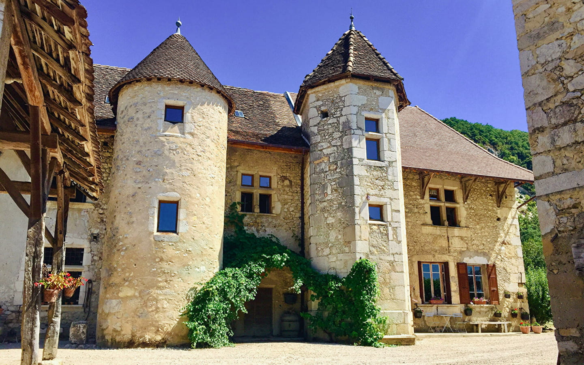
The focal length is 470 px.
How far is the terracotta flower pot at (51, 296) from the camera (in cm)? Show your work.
Edge pixels: (43, 292), (60, 292)
Physical size ≈ 22.8 cm
Size in pixels = 60 − 43 = 17 px
Depth = focal length × physical size / size in pixels = 470 × 22.8 / 17 = 630.4 cm
